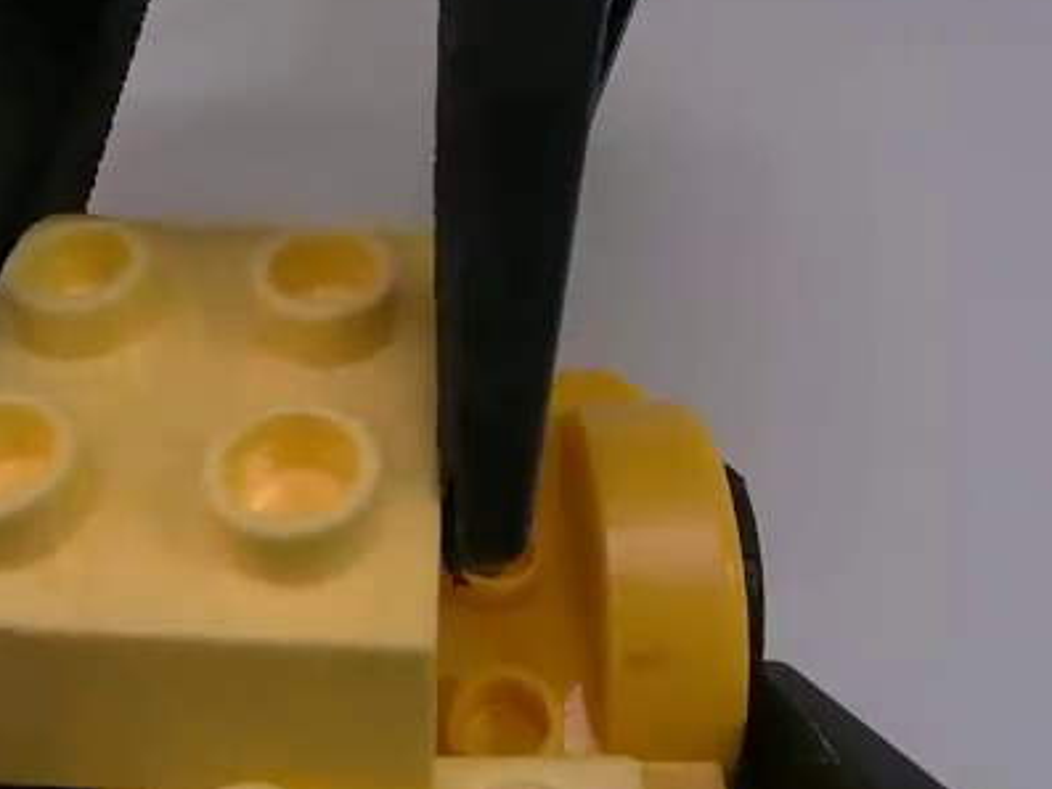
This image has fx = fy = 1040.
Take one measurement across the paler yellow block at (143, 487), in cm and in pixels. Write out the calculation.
Actual span ≈ 3.8 cm
Endpoints: (127, 787), (158, 226)
Apparent span = √((158 − 127)² + (787 − 226)²) = 562 px
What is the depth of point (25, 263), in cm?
7.2
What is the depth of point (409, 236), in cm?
7.5
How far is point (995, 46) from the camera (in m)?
0.174
